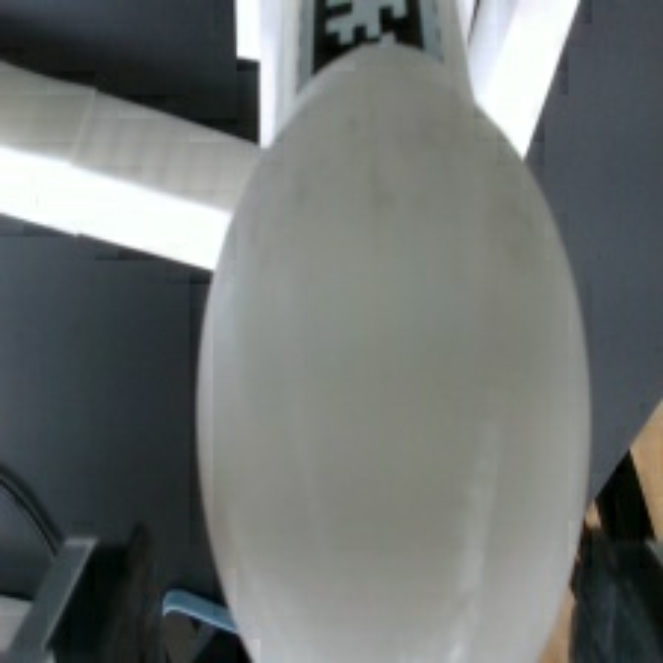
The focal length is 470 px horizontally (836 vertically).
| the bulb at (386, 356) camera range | 54 mm |
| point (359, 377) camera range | 54 mm |
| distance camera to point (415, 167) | 58 mm |
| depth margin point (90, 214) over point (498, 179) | 132 mm |
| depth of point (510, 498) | 57 mm |
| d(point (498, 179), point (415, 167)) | 11 mm |
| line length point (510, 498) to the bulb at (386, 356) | 18 mm |
